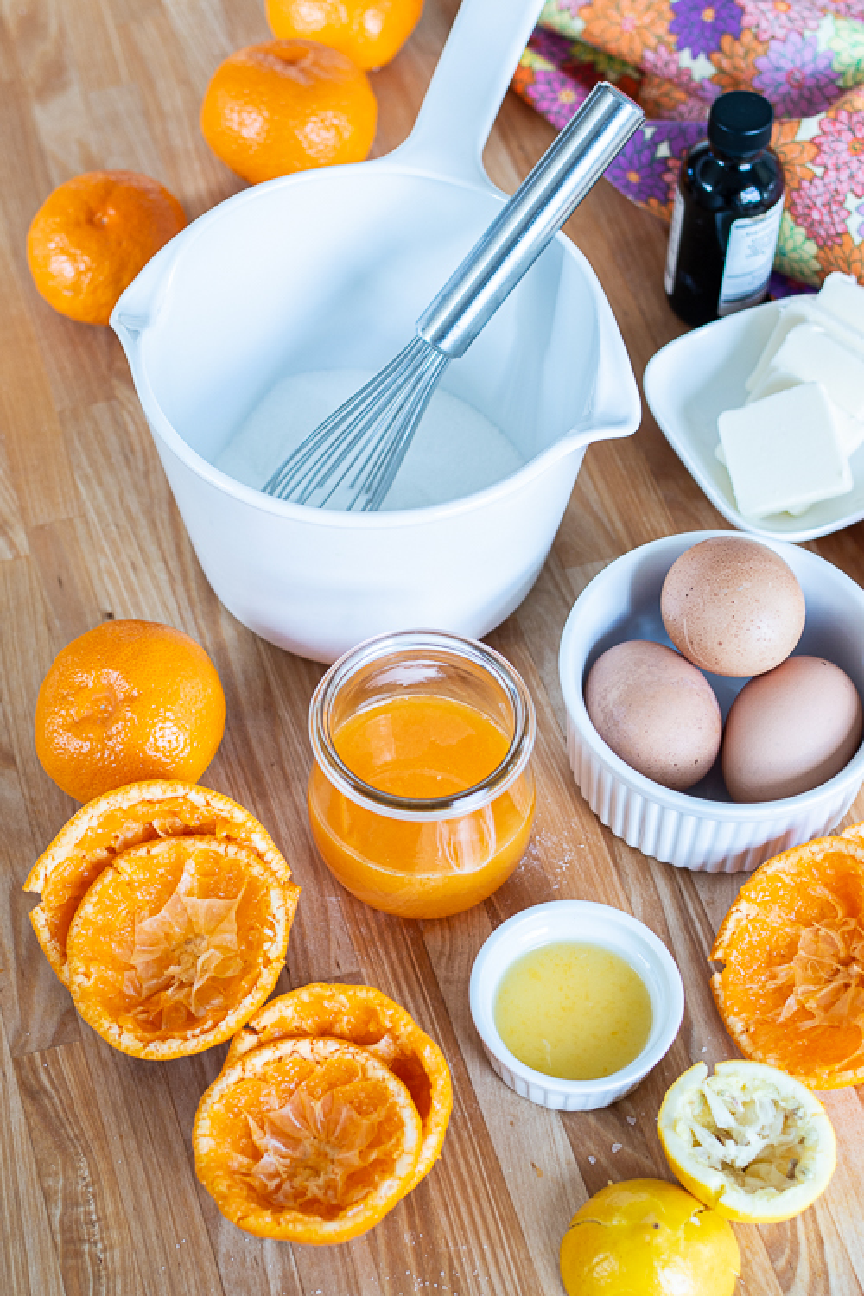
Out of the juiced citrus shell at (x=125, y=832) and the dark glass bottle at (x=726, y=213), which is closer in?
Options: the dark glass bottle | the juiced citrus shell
the juiced citrus shell

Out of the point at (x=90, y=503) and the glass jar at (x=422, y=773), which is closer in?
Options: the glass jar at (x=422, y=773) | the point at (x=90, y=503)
the glass jar at (x=422, y=773)

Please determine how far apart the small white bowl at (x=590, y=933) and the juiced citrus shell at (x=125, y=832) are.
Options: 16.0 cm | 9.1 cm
16.0 cm

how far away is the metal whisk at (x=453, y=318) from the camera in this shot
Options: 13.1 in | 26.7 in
26.7 in

